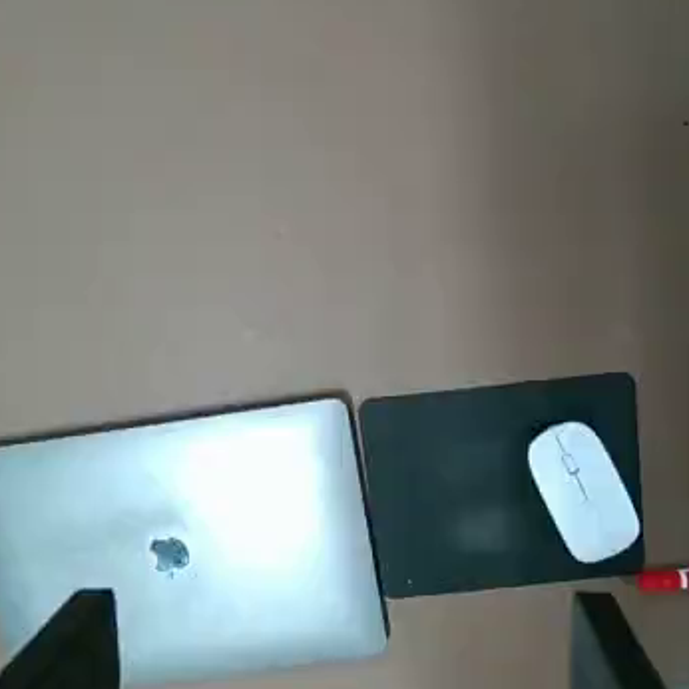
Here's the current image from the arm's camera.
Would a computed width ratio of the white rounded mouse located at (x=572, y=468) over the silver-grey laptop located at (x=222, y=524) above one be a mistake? yes
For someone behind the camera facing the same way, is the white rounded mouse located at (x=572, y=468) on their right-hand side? yes
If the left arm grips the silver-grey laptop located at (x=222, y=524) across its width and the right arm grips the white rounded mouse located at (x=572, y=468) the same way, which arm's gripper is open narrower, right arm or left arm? right arm
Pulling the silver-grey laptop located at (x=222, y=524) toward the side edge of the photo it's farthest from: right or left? right
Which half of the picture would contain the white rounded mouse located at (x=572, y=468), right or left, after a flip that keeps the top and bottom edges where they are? left
